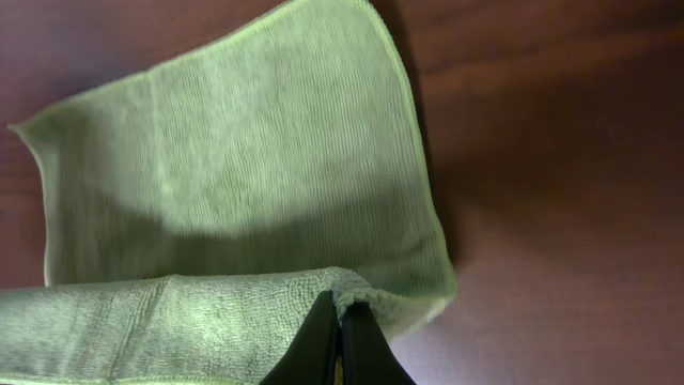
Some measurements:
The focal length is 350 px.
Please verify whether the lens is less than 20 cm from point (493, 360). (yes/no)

yes

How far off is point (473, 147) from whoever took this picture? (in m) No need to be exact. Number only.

0.17

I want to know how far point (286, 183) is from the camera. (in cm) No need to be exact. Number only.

20

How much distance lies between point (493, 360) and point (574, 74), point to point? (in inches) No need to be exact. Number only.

5

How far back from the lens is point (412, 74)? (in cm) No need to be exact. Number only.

18

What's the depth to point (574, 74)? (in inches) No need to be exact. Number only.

6

